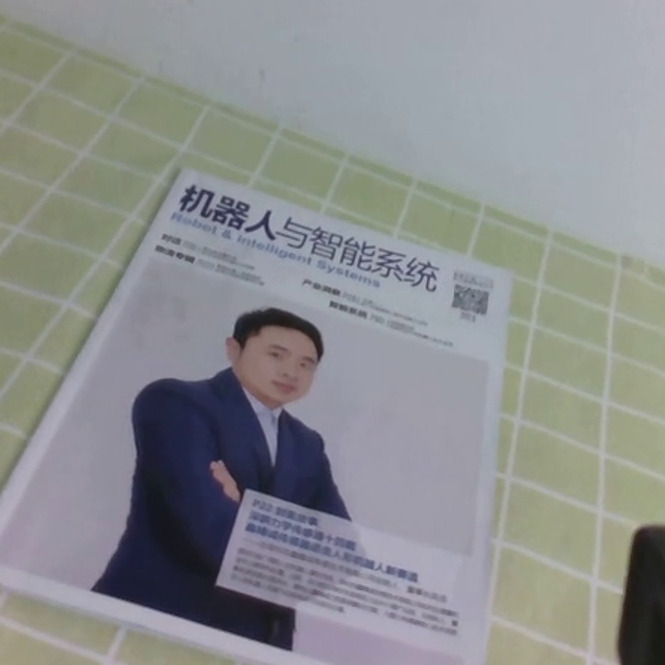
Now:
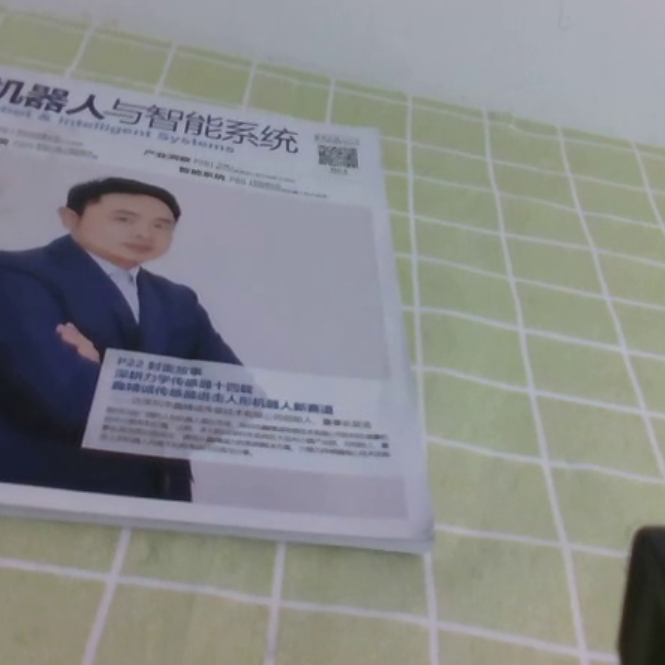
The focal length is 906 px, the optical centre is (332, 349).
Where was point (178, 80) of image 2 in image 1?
[345, 197]
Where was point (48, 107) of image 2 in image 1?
[231, 222]
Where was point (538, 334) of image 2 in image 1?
[614, 519]
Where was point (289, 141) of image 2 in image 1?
[430, 277]
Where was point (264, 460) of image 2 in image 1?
[354, 620]
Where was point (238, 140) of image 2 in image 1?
[385, 272]
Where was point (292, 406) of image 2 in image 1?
[385, 569]
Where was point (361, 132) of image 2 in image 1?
[497, 273]
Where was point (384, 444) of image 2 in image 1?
[454, 621]
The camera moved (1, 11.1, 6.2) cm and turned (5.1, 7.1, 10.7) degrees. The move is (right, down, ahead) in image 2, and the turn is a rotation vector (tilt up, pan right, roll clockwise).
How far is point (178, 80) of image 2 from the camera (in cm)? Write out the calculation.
In image 1: (345, 197)
Lens distortion: small
With the camera's turn undone = (345, 197) rotated by (-5.1, -7.1, -10.7) degrees = (212, 288)
Shift in y = 288 − 80 = 208 px
Pixels from centre = 288 − 349 = -61 px
Depth = (focal length × move down − pixels from centre × move ahead) / shift = (906 × 11.1 − (-61) × 6.2) / 208 = (10056.6 − (-378.2)) / 208 = 10434.8 / 208 = 50.2 cm
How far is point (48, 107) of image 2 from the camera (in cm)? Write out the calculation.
In image 1: (231, 222)
Lens distortion: small
With the camera's turn undone = (231, 222) rotated by (-5.1, -7.1, -10.7) degrees = (102, 333)
Shift in y = 333 − 107 = 226 px
Pixels from centre = 333 − 349 = -16 px
Depth = (focal length × move down − pixels from centre × move ahead) / shift = (906 × 11.1 − (-16) × 6.2) / 226 = (10056.6 − (-99.2)) / 226 = 10155.8 / 226 = 44.9 cm
